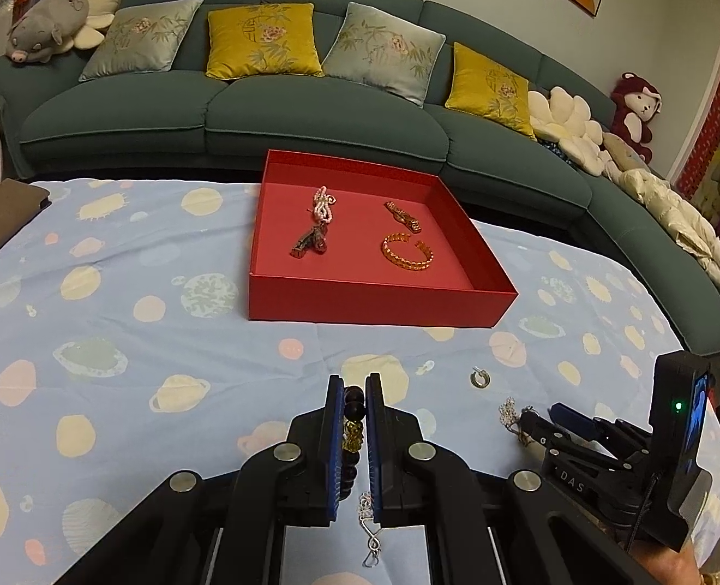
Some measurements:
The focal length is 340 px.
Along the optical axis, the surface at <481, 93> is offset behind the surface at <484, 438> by 35.4 inches.
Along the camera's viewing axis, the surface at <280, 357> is 9.7 inches out.
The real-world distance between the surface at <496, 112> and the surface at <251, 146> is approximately 38.0 inches.
